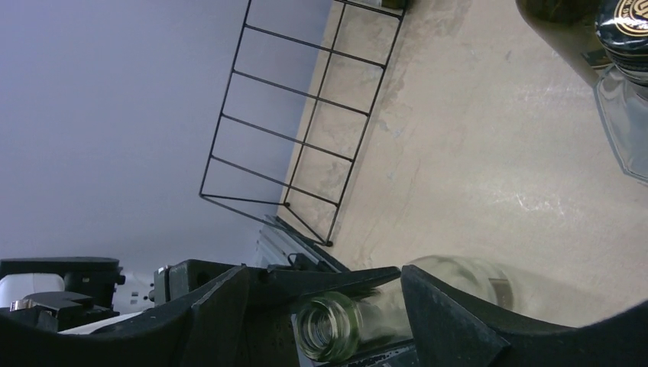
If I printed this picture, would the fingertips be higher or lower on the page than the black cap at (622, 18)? lower
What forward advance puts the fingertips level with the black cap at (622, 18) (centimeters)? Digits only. 2.0
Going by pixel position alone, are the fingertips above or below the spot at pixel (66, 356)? above
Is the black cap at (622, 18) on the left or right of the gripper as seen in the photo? right
